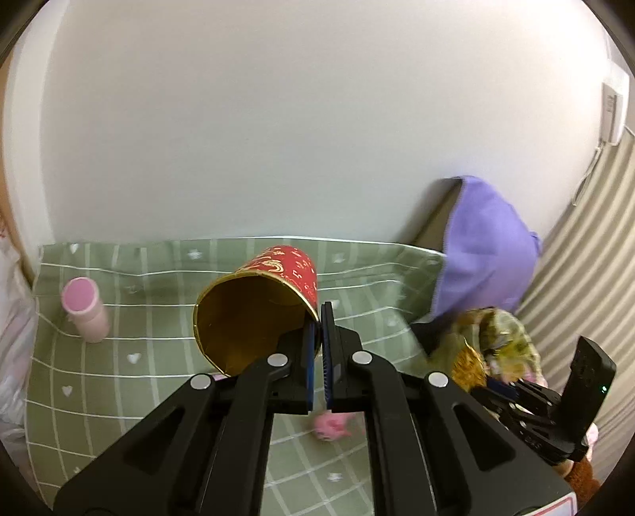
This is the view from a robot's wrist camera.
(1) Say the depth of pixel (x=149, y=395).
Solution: 189 millimeters.
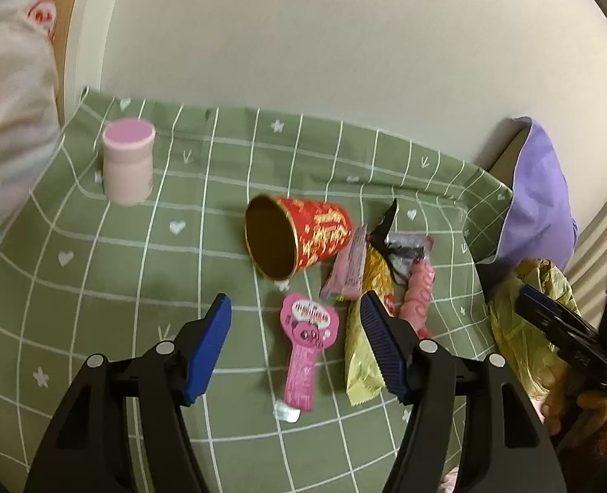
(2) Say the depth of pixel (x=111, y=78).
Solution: 171 millimeters.
